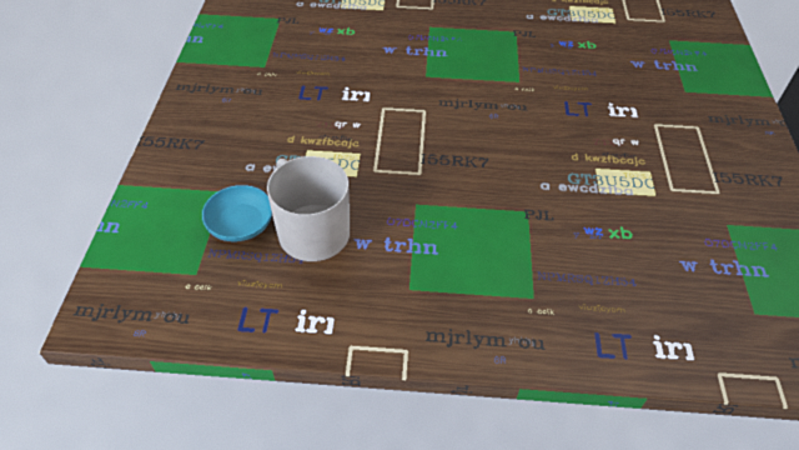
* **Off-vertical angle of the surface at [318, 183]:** 1 deg
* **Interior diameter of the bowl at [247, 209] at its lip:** 8.2 cm
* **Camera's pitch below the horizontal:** 50 deg
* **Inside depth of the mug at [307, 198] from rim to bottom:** 8.4 cm
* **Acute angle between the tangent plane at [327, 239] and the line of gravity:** 2 deg
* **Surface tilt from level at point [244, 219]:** 0 deg
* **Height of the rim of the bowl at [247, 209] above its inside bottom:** 1.9 cm
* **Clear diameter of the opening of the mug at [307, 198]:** 9.0 cm
